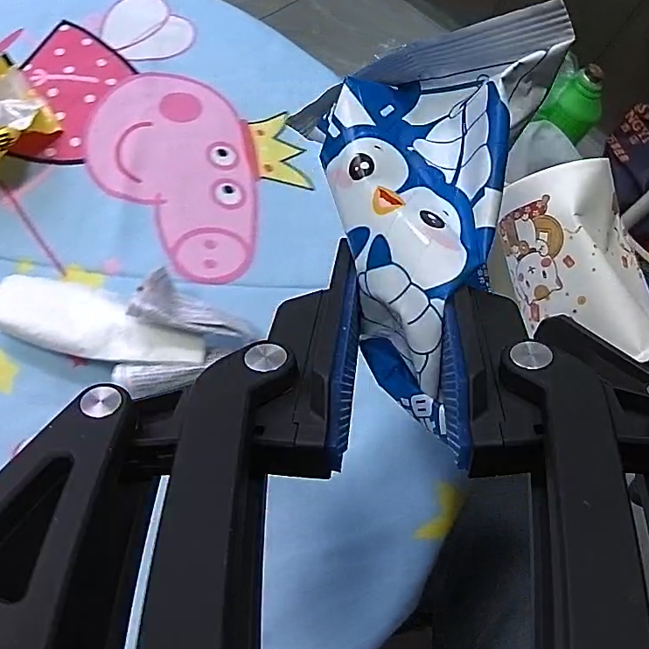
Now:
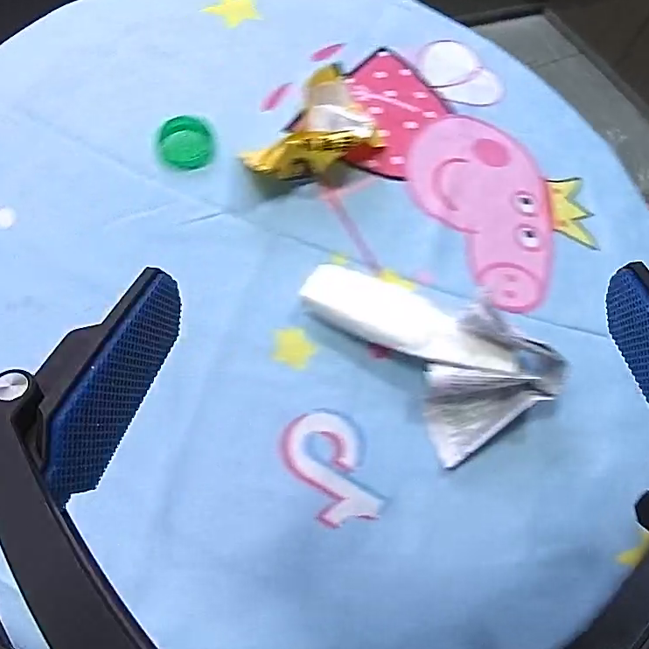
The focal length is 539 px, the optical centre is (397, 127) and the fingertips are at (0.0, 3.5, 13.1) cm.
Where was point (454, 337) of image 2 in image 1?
[130, 332]
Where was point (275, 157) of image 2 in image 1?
out of view
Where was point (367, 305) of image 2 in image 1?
[47, 313]
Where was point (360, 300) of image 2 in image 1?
[38, 309]
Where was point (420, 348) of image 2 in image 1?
[100, 351]
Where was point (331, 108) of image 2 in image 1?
[2, 104]
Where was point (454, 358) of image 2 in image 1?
[133, 355]
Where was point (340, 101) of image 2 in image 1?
[14, 92]
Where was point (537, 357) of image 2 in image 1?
[224, 339]
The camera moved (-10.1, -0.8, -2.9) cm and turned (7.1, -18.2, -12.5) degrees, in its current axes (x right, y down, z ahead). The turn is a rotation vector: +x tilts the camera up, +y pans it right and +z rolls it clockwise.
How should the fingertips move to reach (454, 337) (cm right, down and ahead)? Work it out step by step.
Match in image 1: (130, 332)
Lens distortion: too large to triangulate
Depth by eye: about 26.0 cm
Right of the camera: about 2.9 cm
Down from the camera: about 10.7 cm
From the fingertips = (right, down, depth) - fingertips = (2.9, 10.7, 26.0) - (0.0, 3.5, 13.1) = (2.9, 7.2, 12.9) cm
Between the fingers? no
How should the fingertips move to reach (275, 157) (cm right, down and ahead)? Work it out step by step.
Match in image 1: out of view, so can't triangulate
Depth by eye: about 30.7 cm
Right of the camera: about -7.1 cm
Down from the camera: about 1.8 cm
From the fingertips = (right, down, depth) - fingertips = (-7.1, 1.8, 30.7) - (0.0, 3.5, 13.1) = (-7.1, -1.7, 17.6) cm
Between the fingers? no
